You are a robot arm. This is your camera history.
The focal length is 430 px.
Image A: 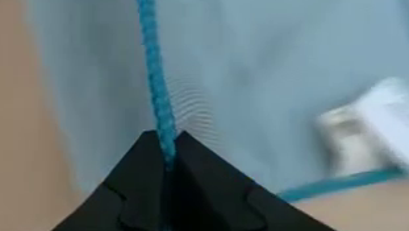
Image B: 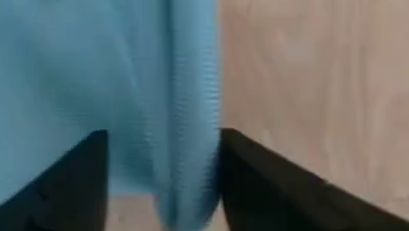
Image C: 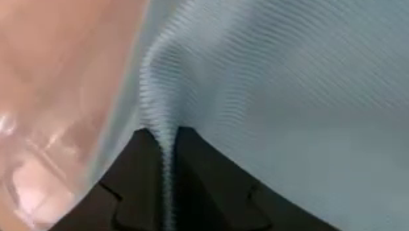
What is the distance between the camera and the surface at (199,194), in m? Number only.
0.078

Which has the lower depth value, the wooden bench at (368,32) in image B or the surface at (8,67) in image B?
surface at (8,67) in image B

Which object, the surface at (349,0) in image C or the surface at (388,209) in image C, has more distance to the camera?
surface at (388,209) in image C

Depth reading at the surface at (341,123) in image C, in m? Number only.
0.124

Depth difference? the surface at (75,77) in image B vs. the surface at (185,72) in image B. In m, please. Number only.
0.025

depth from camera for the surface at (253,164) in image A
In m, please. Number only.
0.226

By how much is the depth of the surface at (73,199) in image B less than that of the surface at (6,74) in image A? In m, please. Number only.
0.141

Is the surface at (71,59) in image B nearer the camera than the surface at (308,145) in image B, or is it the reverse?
surface at (71,59) in image B

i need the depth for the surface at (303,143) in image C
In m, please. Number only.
0.128

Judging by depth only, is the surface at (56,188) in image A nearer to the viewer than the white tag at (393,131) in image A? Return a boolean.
True

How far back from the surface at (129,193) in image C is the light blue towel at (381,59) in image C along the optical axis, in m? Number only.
0.044

